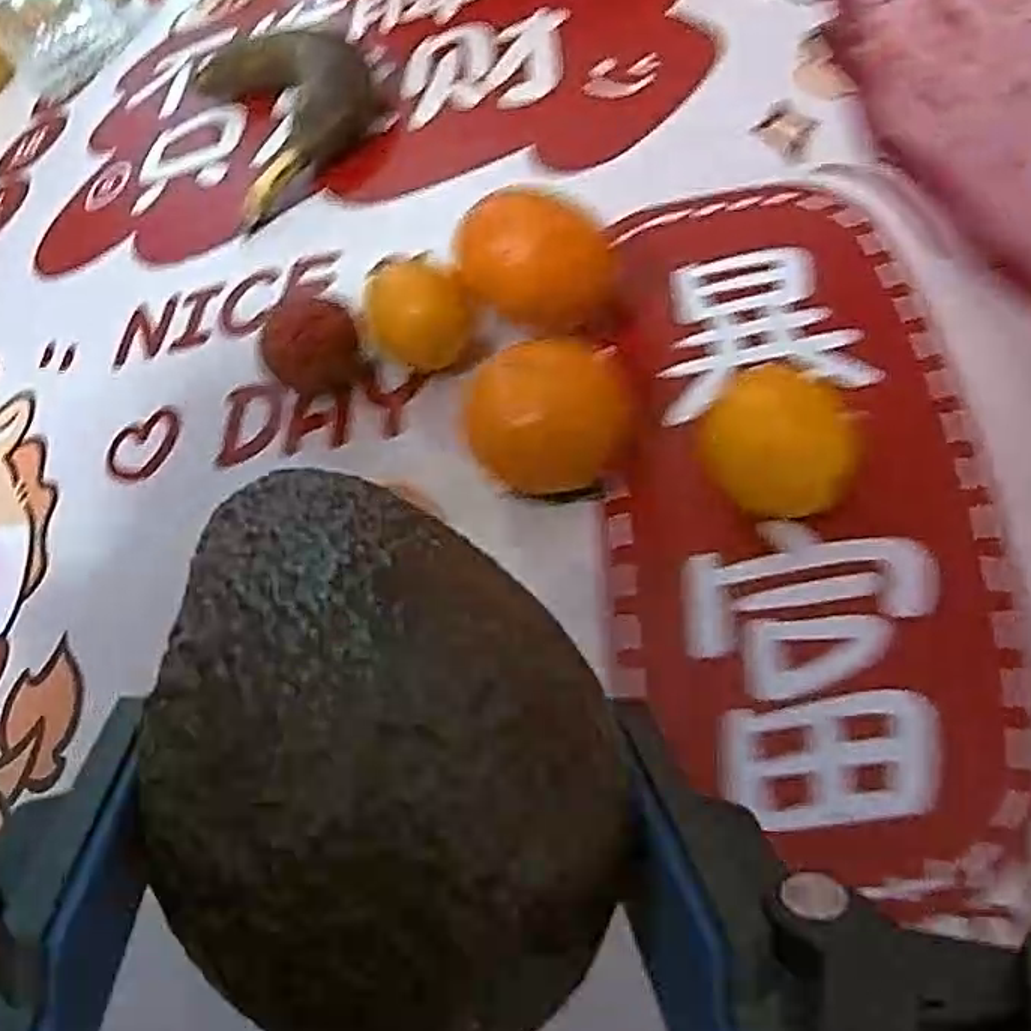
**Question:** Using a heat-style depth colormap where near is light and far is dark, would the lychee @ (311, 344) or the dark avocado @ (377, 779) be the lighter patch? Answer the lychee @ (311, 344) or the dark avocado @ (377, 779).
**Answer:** The dark avocado

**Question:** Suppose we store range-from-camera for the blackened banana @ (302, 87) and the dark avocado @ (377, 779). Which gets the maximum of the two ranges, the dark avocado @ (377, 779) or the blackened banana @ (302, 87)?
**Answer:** The blackened banana

